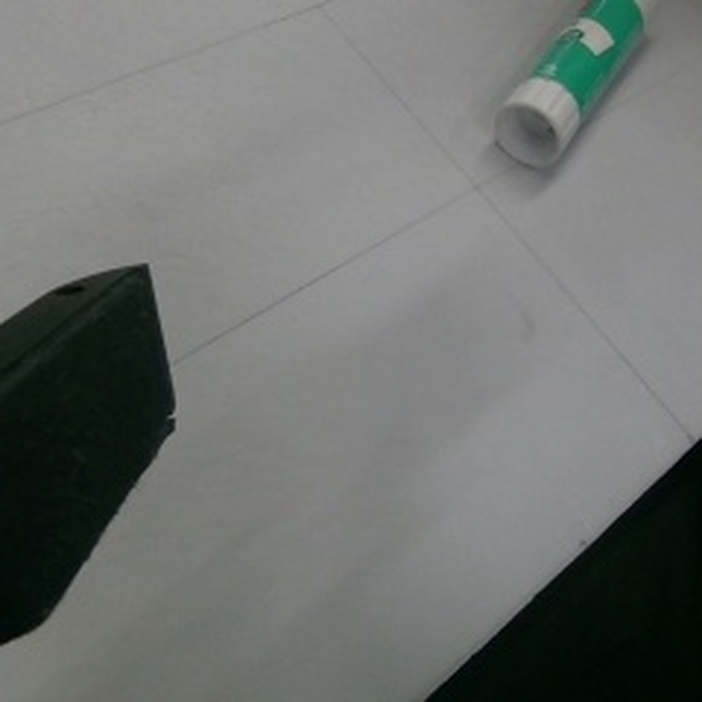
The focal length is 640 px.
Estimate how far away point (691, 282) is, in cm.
21.7
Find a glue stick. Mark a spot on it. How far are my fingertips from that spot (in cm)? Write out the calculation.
Where the fingertips would meet: at (458, 323), depth ≈ 10.8 cm
Glue stick: at (568, 74), depth ≈ 20.8 cm
Ahead = object depth − fingertip depth = 20.8 − 10.8 = 10.0 cm
Right of the fingertips ≈ 4.1 cm
Down from the fingertips ≈ -8.6 cm
Distance = √(ahead² + right² + down²) = √(10.0² + 4.1² + (-8.6)²) = 13.8 cm
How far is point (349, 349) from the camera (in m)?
0.18
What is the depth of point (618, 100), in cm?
24.2
